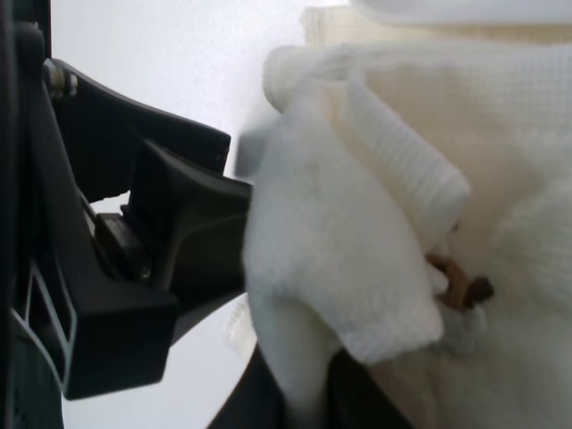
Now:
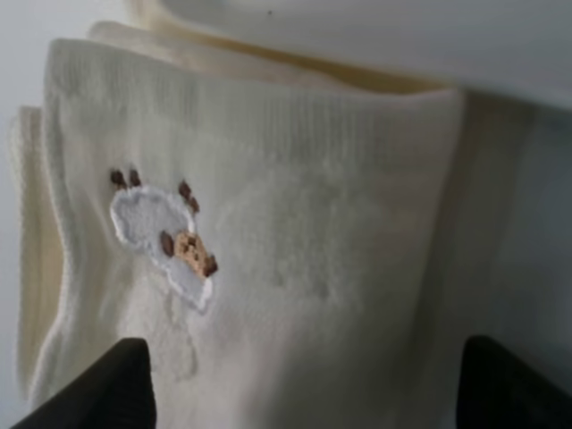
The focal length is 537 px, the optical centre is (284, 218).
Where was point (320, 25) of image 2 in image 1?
out of view
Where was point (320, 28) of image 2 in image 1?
out of view
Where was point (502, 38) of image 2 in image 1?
out of view
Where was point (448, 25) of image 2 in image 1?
out of view
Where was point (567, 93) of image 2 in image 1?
out of view
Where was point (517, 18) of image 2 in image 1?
out of view
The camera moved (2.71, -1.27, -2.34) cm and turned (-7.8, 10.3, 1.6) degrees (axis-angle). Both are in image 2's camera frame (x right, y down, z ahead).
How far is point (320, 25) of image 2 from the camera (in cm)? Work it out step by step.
Same point in image 1: out of view, so can't triangulate
Estimated depth ≈ 12.4 cm
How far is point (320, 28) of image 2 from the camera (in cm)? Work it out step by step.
Same point in image 1: out of view, so can't triangulate
Estimated depth ≈ 12.4 cm
